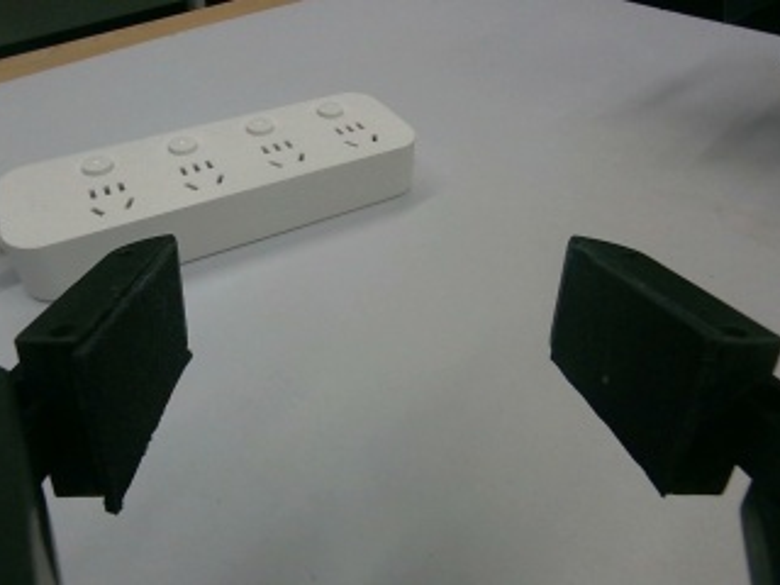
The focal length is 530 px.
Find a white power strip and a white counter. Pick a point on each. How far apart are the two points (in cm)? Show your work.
White power strip: pixel (208, 184), depth ≈ 24.3 cm
White counter: pixel (403, 403), depth ≈ 20.0 cm
Offset in the image plane ≈ 12.4 cm
Depth offset = 24.3 − 20.0 = 4.3 cm
Distance = √(offset in the image plane² + depth offset²) = √(12.4² + 4.3²) = 13.1 cm
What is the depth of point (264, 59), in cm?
42.8
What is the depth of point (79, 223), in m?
0.222
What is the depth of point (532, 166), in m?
0.321
